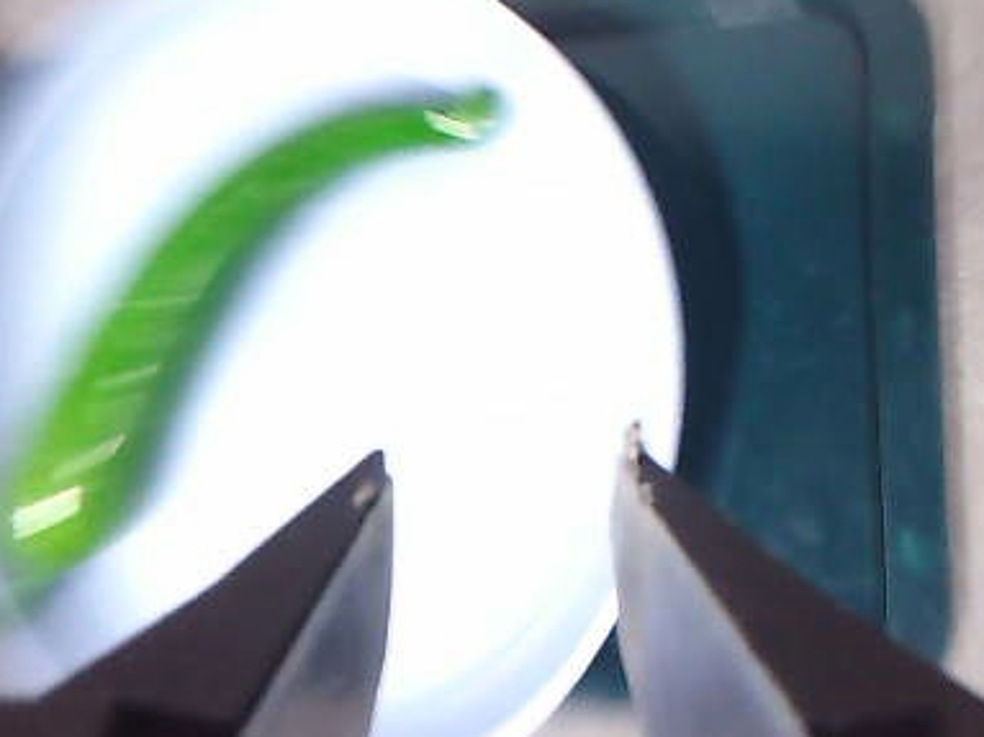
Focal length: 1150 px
gripper pushed 10 centimetres where it points... still short of the pepper @ [204, 286]? (yes/no)
Answer:
Yes
How far to the left or right of where the gripper is pointing is the pepper @ [204, 286]? [cm] Use a full sentence.
Answer:
Taken left-right from the claw, the pepper @ [204, 286] is located 7 centimetres left.
